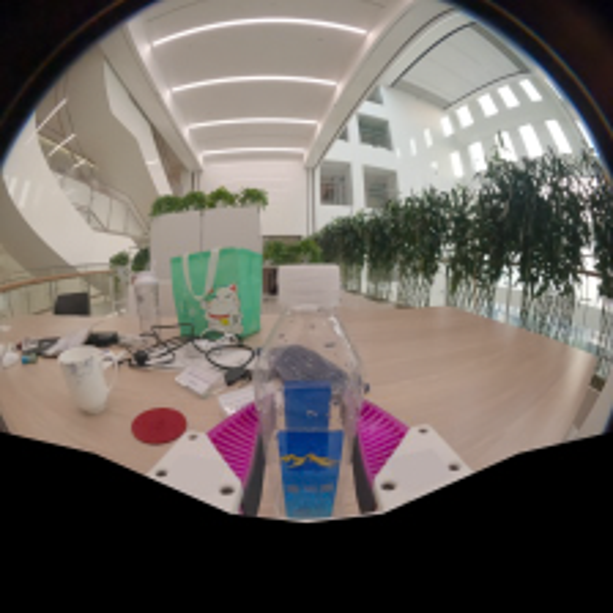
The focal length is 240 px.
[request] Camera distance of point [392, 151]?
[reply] 5.63 meters
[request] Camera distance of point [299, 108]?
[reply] 4.61 meters
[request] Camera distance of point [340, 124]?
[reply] 4.57 meters
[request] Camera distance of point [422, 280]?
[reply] 2.66 meters
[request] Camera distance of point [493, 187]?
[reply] 1.35 meters
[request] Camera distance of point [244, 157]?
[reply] 6.89 meters
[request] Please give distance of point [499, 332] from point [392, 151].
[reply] 7.00 meters
